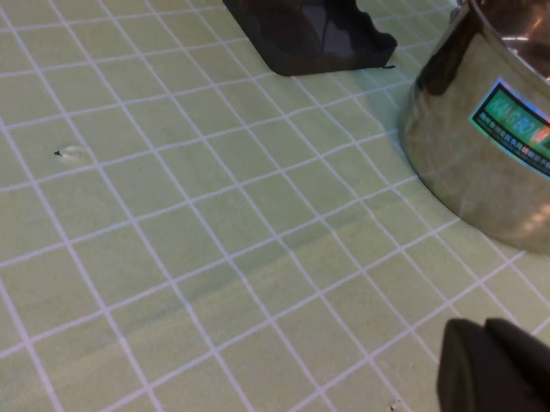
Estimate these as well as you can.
For pixel (130, 222) versus pixel (117, 28), closer to the camera is pixel (130, 222).
Of pixel (515, 382) and pixel (183, 254), the one with the larger depth is pixel (183, 254).
The distance between the camera and pixel (504, 130) comes out to 348 mm.
Measured in 3D, the distance from pixel (130, 222) to pixel (515, 382) is 261 mm.
From where the picture was taken, pixel (387, 342) is about 321 mm away.
